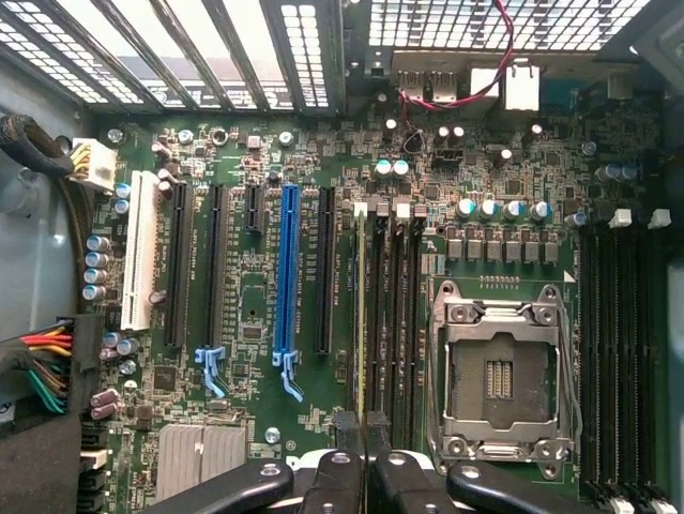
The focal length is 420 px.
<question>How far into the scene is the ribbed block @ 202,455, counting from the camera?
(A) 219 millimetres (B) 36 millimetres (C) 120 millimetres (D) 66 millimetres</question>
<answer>A</answer>
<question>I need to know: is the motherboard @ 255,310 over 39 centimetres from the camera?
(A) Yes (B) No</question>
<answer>B</answer>
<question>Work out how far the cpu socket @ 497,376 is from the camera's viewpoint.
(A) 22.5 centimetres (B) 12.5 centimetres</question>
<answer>A</answer>
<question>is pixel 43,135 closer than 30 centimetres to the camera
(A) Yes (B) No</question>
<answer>A</answer>
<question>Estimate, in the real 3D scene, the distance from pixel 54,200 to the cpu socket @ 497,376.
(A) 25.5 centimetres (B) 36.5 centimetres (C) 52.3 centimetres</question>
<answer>A</answer>
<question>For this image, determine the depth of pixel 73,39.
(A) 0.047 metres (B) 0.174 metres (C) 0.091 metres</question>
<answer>B</answer>
